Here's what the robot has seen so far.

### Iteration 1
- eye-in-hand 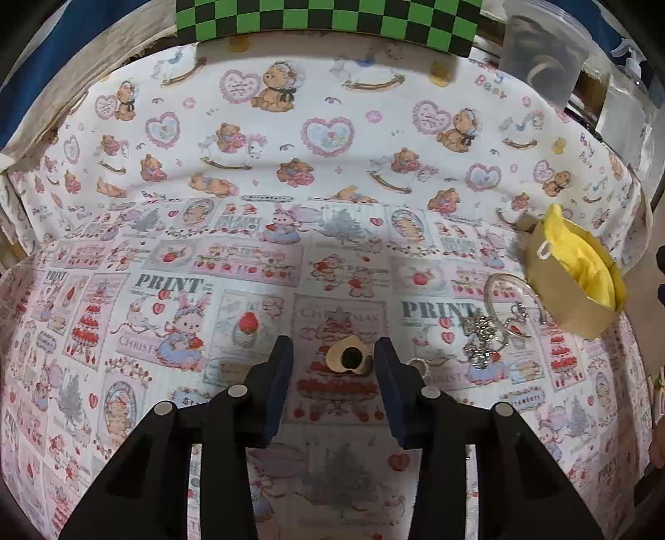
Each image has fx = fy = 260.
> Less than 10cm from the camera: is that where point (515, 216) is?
no
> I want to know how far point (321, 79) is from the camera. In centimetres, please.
roughly 12.8cm
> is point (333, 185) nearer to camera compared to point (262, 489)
no
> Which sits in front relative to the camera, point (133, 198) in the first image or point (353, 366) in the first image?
point (353, 366) in the first image

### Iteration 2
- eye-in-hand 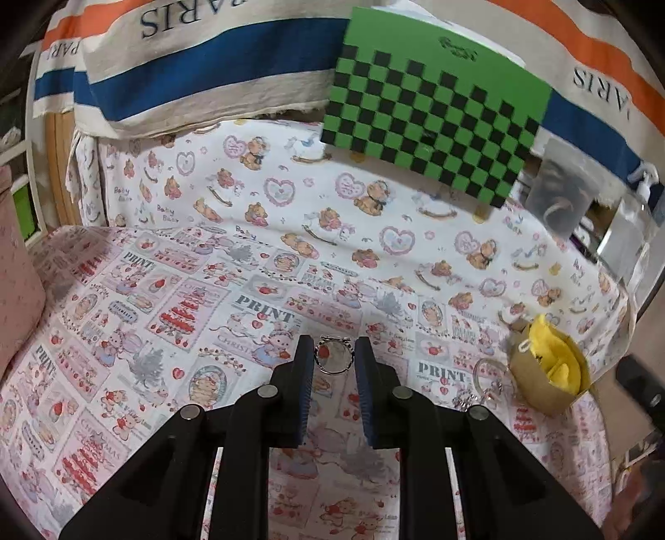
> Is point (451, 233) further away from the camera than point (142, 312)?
yes

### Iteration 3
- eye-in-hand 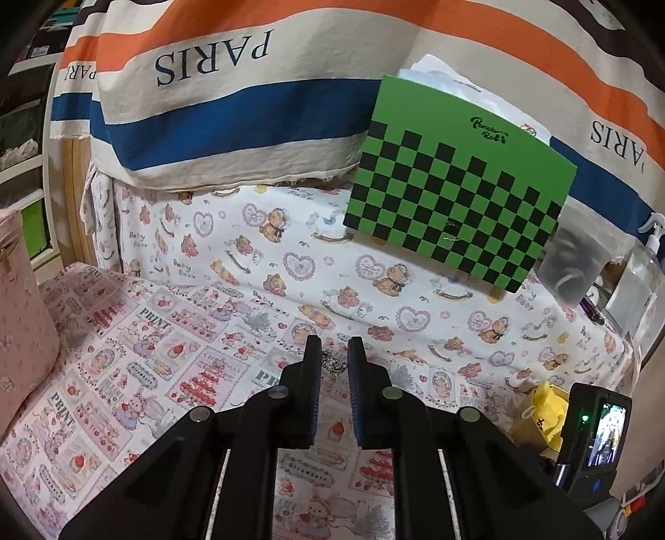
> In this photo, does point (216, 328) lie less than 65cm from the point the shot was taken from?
yes

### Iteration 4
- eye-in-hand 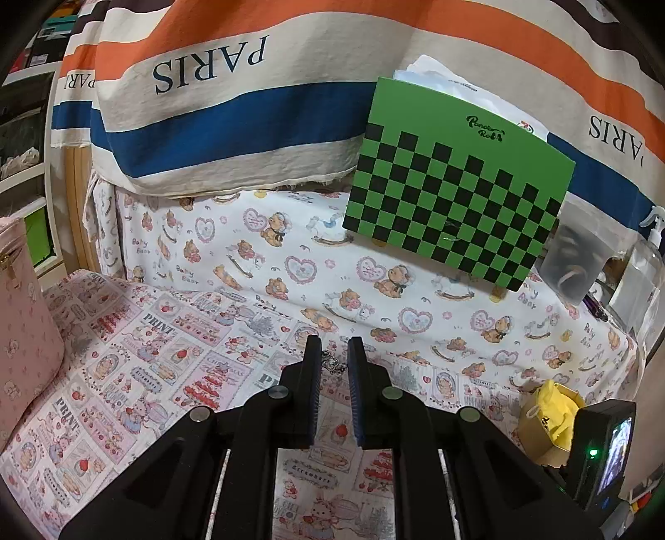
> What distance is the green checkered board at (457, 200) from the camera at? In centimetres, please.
roughly 17.2cm
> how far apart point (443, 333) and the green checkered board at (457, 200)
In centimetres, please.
roughly 14.7cm
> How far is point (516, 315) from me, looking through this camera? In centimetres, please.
roughly 22.1cm

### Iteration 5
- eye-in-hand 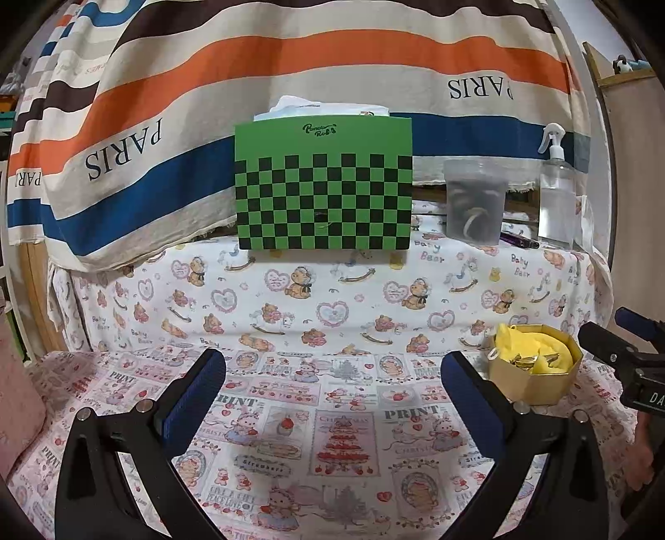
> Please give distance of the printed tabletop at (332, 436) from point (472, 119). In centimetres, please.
roughly 44.3cm
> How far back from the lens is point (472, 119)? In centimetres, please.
roughly 28.8cm
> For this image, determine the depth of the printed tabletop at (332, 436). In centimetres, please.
roughly 18.7cm
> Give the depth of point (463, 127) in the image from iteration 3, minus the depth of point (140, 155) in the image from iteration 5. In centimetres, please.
-8.6cm
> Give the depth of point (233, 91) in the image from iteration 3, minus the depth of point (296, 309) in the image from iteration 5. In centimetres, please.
-10.9cm
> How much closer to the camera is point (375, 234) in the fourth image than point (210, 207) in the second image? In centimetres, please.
8.0cm
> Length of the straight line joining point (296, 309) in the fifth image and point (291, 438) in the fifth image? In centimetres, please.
roughly 14.7cm
